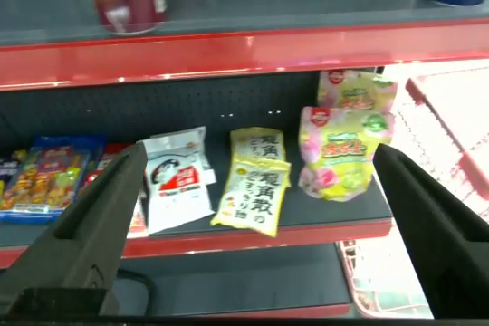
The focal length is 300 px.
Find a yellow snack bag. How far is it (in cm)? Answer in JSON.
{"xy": [258, 180], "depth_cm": 65.0}
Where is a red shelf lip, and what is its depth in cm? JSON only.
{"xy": [159, 58], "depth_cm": 28.5}
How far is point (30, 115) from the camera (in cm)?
70.4
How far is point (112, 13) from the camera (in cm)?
26.4
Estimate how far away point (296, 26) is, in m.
0.281
